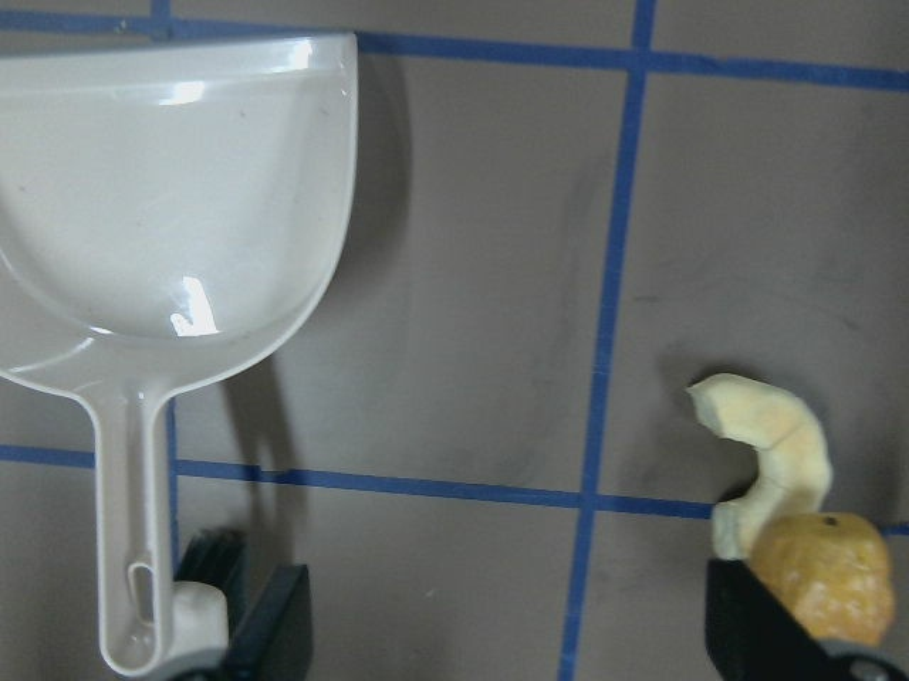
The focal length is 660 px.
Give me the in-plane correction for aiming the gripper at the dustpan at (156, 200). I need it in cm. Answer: left 17.1cm, up 11.2cm
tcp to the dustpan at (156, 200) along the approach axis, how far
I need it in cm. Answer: 19.4cm
